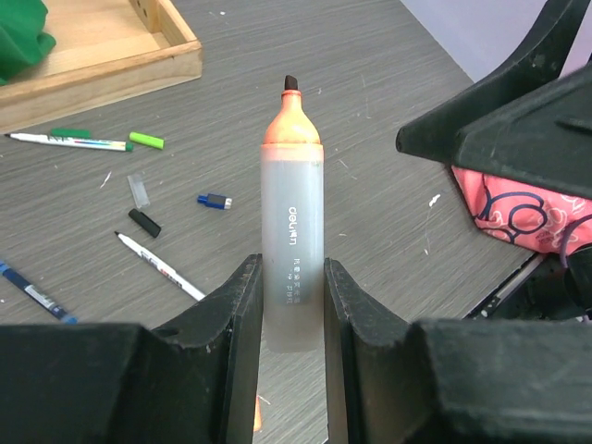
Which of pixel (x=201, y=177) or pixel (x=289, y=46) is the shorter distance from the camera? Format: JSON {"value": "pixel (x=201, y=177)"}
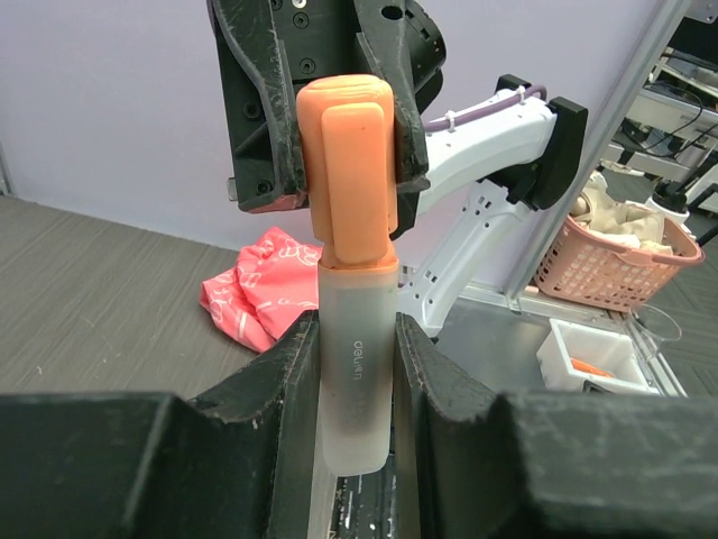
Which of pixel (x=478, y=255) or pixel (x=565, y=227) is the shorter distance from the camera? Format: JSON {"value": "pixel (x=478, y=255)"}
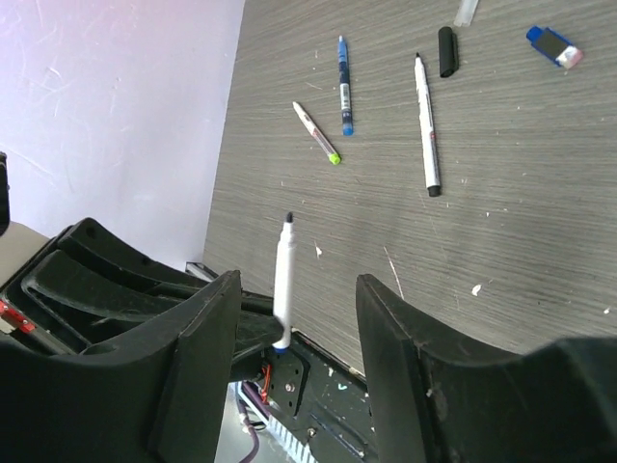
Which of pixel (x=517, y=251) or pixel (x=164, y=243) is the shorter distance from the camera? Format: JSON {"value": "pixel (x=517, y=251)"}
